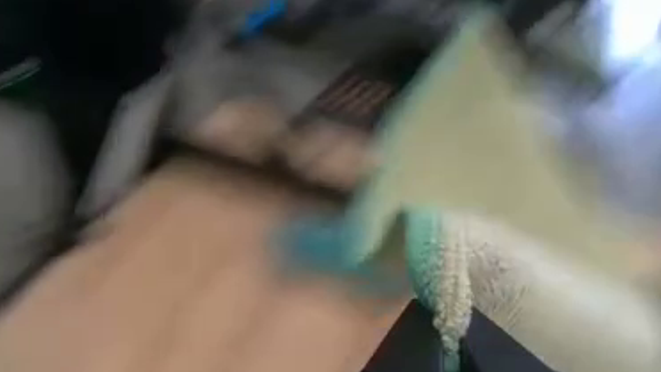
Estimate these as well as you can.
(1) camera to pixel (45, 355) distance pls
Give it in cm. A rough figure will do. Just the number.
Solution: 58
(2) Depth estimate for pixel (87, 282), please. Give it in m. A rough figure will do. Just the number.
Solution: 0.67
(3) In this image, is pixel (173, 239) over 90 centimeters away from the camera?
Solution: Nope.
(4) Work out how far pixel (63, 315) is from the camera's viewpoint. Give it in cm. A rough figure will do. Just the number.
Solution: 62
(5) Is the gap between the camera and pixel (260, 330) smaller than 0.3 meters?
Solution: Nope.
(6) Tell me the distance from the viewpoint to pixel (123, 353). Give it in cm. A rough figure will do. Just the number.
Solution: 60
